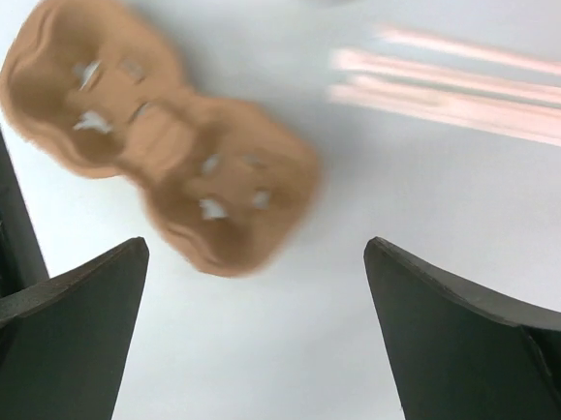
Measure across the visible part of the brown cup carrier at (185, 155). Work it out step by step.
Physical span ~ 21.3 cm
Edge pixels: (20, 29), (288, 234)
Apparent span = sqrt((288 - 20)**2 + (234 - 29)**2) = 337 px
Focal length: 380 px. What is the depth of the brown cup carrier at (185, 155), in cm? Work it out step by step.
Distance from the camera = focal length * physical span / apparent span = 380 * 21.3 / 337 = 24.0 cm
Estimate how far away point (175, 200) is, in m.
0.265
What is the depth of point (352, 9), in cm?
27.2
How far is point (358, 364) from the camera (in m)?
0.303
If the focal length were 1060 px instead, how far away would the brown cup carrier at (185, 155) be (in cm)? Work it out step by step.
Distance from the camera = focal length * physical span / apparent span = 1060 * 21.3 / 337 = 67.0 cm
